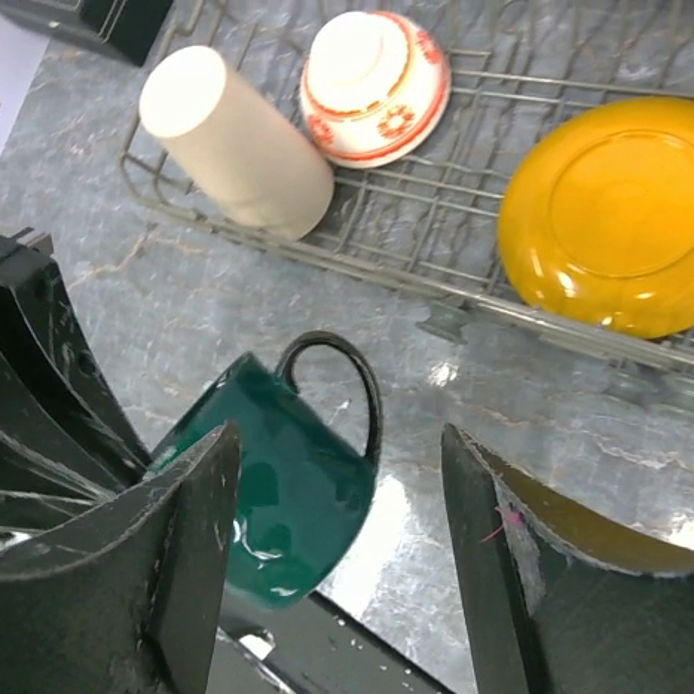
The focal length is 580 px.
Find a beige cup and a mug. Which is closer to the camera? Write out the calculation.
Beige cup: pixel (229, 140), depth ≈ 34.3 cm
Mug: pixel (306, 483), depth ≈ 23.6 cm
Compare the depths: 23.6 < 34.3
Closer: mug
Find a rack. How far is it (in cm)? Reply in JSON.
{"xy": [407, 226], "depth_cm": 42.0}
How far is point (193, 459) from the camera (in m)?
0.12
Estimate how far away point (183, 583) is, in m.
0.10
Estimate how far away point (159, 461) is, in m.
0.21
